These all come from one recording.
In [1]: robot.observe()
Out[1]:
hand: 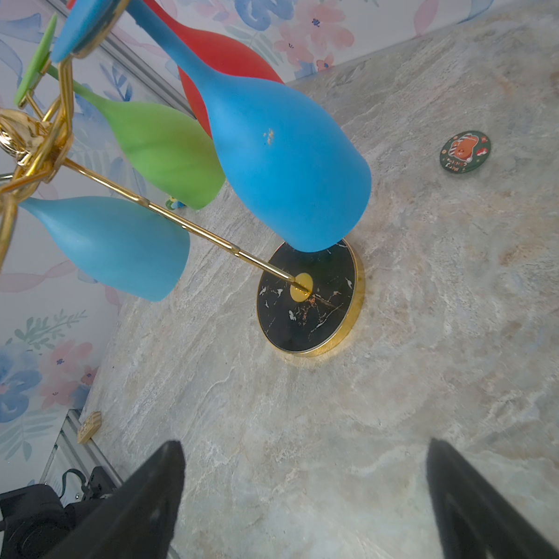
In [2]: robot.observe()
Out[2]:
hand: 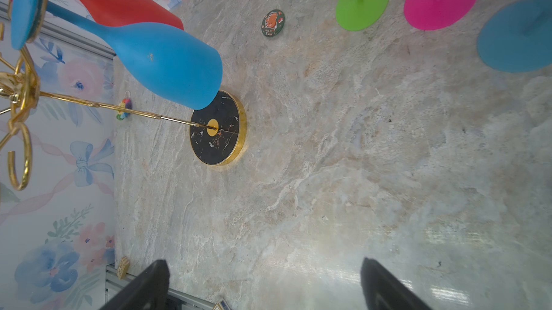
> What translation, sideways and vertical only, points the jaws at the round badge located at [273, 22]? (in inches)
0.9 inches to the right / 4.9 inches up
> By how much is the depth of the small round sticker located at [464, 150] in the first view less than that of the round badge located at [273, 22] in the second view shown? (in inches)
2.1 inches
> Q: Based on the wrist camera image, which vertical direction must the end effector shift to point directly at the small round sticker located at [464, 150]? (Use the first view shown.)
Up
